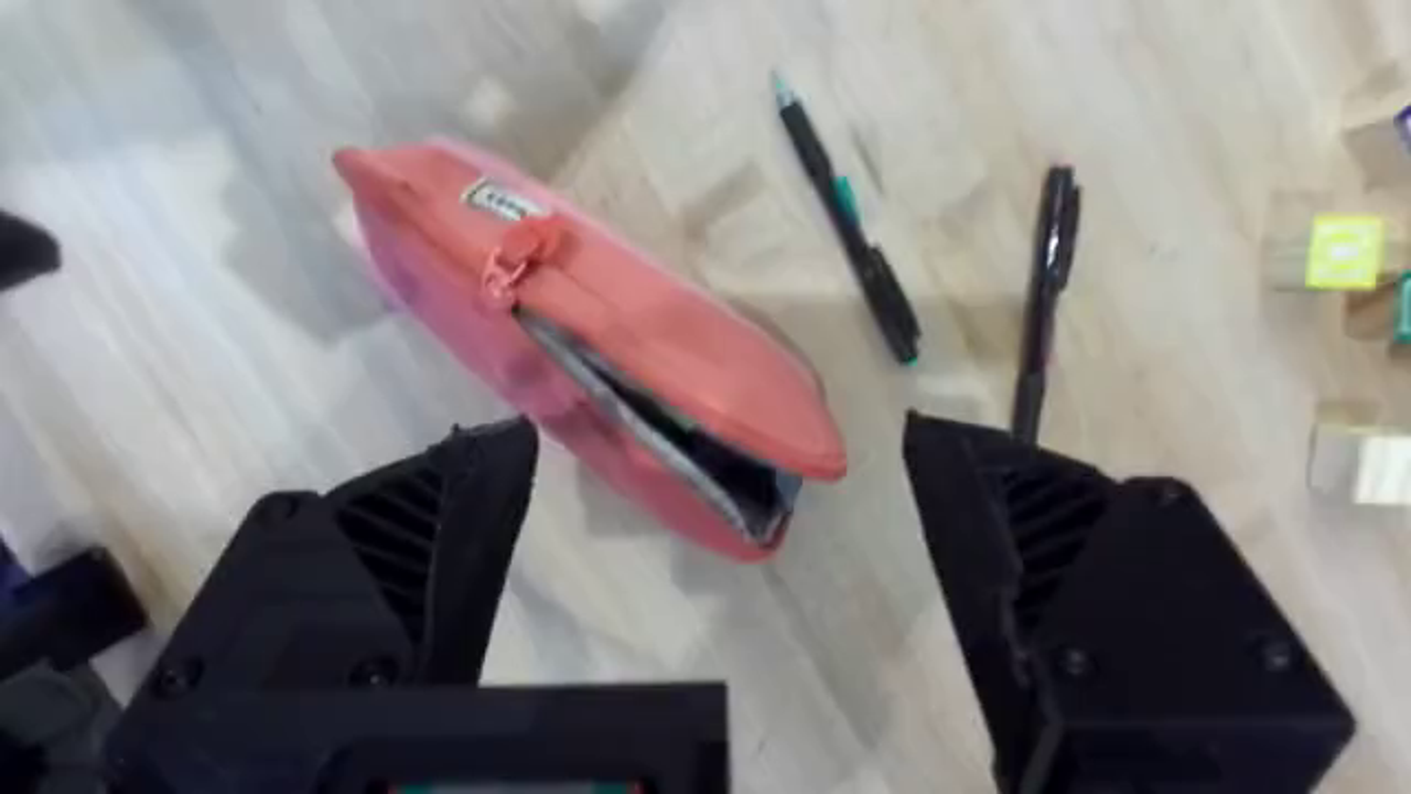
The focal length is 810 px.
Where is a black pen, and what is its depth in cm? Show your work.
Pixel: (889, 305)
Endpoints: (774, 76), (915, 358)
Apparent size = √((915 − 774)² + (358 − 76)²) = 315 px
True size ≈ 14.3 cm
Distance from the camera = focal length × true size / apparent size = 810 × 14.3 / 315 = 36.8 cm
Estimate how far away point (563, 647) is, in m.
0.399
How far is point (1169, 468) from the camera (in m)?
0.386
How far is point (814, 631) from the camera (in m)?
0.397
